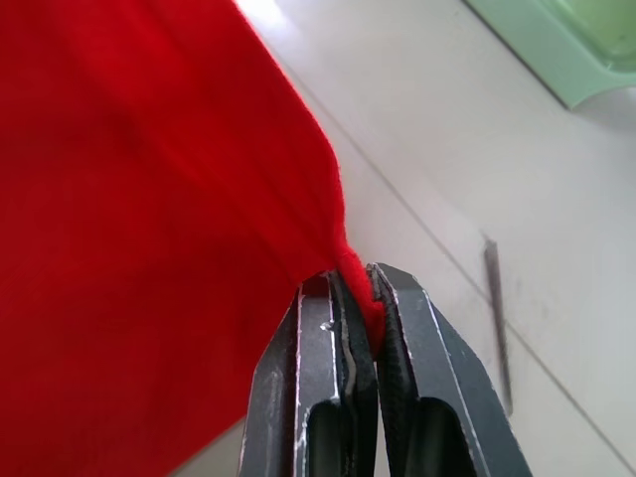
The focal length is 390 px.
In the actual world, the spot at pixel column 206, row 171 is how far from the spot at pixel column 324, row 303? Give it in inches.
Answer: 2.9 in
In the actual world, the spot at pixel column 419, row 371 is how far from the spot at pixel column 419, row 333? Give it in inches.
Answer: 0.3 in
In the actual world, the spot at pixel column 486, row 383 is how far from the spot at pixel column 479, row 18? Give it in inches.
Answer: 10.7 in
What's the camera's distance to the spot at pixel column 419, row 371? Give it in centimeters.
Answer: 6.0 cm
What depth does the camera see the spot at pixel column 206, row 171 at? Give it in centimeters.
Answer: 12.6 cm
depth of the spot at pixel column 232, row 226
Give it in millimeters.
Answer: 122 mm
